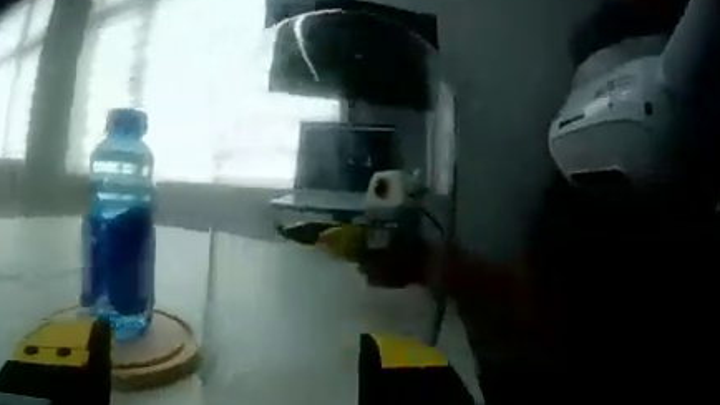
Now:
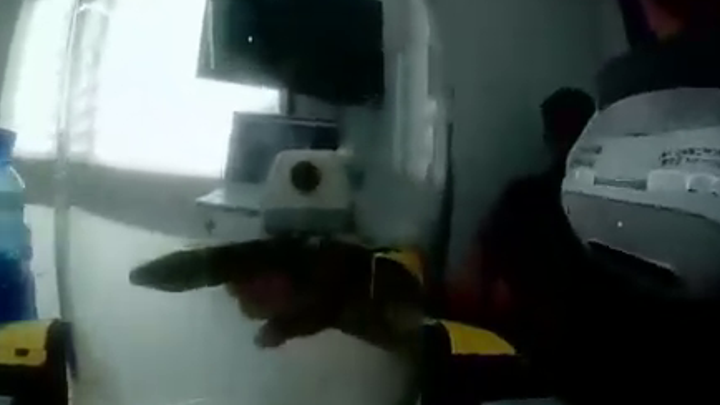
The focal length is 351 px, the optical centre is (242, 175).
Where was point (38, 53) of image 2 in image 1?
[105, 78]
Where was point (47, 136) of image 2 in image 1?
hidden
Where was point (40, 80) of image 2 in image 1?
[108, 102]
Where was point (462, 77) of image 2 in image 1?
[505, 83]
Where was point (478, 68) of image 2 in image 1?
[520, 74]
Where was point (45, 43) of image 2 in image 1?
[111, 68]
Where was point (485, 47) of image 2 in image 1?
[524, 53]
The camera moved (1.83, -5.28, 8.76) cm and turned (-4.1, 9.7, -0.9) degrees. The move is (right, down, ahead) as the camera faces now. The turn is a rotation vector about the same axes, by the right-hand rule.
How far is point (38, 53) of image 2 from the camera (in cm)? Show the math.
In image 1: (105, 78)
Lens distortion: too large to triangulate
Estimated depth ≈ 176.6 cm
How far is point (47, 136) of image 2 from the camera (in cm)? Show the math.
In image 1: hidden, so can't triangulate
Estimated depth ≈ 170.5 cm
